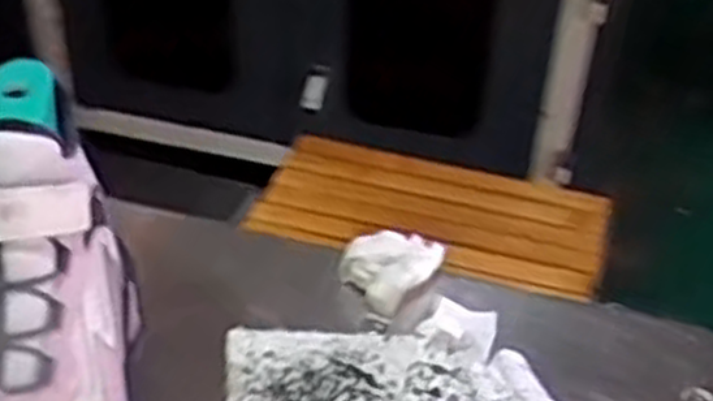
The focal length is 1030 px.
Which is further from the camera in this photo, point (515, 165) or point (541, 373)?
point (515, 165)

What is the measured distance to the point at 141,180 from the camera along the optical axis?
6.375ft

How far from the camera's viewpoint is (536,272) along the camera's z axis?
1064 millimetres

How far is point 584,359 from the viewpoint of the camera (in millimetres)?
559

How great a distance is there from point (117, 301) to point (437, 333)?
0.534 ft

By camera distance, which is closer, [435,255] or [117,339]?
[117,339]

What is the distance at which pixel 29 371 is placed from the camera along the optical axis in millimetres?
430

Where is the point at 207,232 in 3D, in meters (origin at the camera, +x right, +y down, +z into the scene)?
(-0.093, 0.020, 0.640)

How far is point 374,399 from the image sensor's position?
0.513 meters

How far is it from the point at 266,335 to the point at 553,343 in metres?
0.162

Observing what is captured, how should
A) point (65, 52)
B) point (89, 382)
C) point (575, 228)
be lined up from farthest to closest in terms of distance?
point (65, 52), point (575, 228), point (89, 382)

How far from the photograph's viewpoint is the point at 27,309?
1.447ft

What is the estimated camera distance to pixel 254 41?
5.685 ft

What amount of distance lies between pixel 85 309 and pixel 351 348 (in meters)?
0.145

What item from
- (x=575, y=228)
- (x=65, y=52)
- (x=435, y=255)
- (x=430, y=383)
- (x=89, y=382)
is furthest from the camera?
(x=65, y=52)

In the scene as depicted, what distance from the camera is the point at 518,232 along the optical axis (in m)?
1.108

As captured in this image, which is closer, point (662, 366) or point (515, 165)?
point (662, 366)

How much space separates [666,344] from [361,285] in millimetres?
175

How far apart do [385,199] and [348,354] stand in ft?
1.914

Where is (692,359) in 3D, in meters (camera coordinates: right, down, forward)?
(0.186, 0.088, 0.565)

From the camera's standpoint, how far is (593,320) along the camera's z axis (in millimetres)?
585

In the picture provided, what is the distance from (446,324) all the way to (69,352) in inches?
7.54

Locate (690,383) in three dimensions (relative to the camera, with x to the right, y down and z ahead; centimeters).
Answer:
(18.1, 9.9, 55.2)
